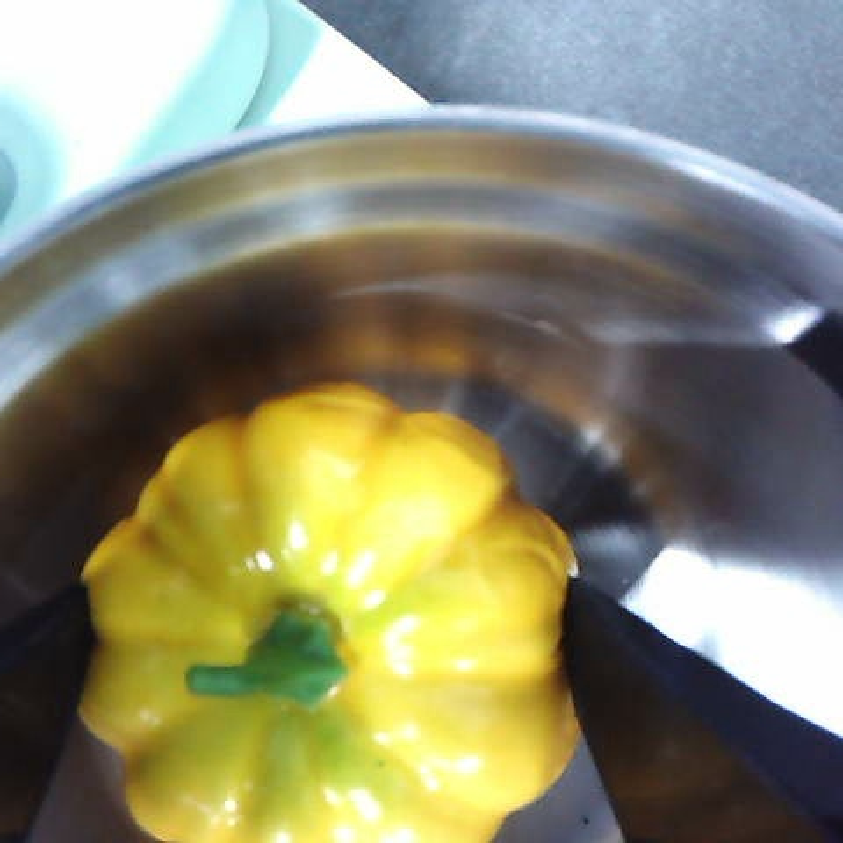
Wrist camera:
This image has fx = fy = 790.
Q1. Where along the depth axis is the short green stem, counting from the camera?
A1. The short green stem sits about 98 mm away.

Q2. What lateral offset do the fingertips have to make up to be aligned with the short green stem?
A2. From here, 5 mm to the left.

